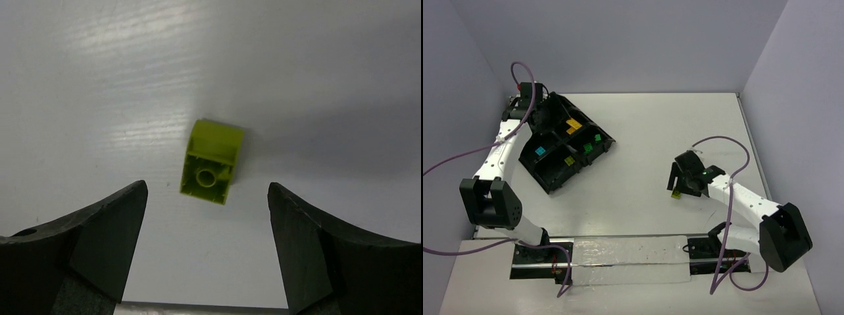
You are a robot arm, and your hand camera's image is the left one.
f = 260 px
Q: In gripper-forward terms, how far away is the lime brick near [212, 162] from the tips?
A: 2.2 centimetres or so.
